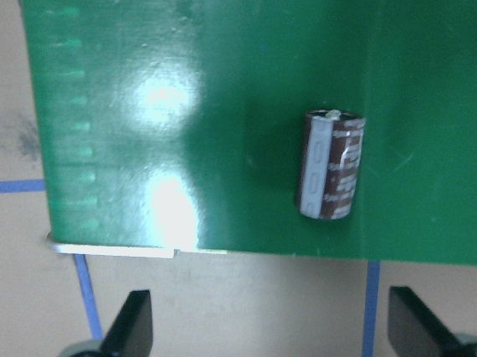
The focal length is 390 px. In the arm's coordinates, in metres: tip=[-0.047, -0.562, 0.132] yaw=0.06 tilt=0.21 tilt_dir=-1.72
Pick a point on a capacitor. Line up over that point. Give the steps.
Capacitor: pixel (333, 131)
Where the gripper would land: (263, 222)
Error right in the picture ≈ 0.035 m
Error up in the picture ≈ 0.056 m
Picture right, in the arm's axes = (cos(yaw), sin(yaw)) = (cos(0.06), sin(0.06)) = (0.998, 0.060)
Picture up, in the arm's axes = (-sin(yaw), cos(yaw)) = (-0.060, 0.998)
Move = error right × picture right + error up × picture up = 0.035 × (0.998, 0.060) + 0.056 × (-0.060, 0.998) = (0.032, 0.058) m
New position = tip + move = (-0.047, -0.562) + (0.032, 0.058) = (-0.015, -0.504) m
Length of the move = √(0.032² + 0.058²) = 0.066 m
Already lined up (within 0.02 m)? 0.066 ≥ 0.02, so no
